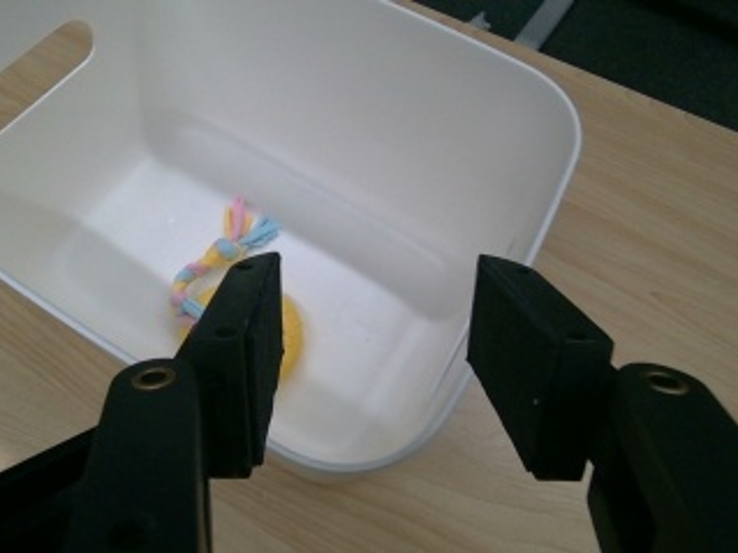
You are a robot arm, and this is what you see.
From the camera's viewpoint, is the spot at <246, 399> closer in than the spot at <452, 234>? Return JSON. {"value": true}
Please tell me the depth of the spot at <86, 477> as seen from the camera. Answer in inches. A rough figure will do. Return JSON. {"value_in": 2}
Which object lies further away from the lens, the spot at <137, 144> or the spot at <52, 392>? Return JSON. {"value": "spot at <137, 144>"}
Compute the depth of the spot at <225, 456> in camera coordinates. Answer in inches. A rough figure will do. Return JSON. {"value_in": 3}
